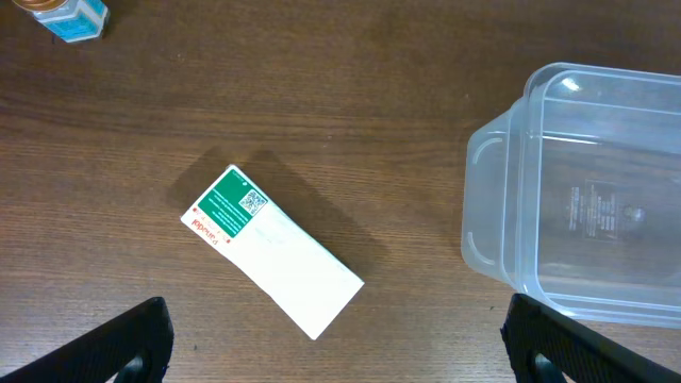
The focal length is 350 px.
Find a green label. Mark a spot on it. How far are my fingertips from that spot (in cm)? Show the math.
Where the fingertips would meet: at (338, 314), depth ≈ 9.5 cm
Green label: at (232, 202), depth ≈ 22.9 cm
Forward = object depth − fingertip depth = 22.9 − 9.5 = 13.4 cm
Right of the fingertips ≈ -7.2 cm
Down from the fingertips ≈ -2.7 cm
Total distance = √(forward² + right² + down²) = √(13.4² + (-7.2)² + (-2.7)²) = 15.4 cm
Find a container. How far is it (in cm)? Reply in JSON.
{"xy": [570, 234], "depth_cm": 27.7}
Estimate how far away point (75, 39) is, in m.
0.25
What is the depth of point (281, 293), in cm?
22.6
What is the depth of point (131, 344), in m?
0.08
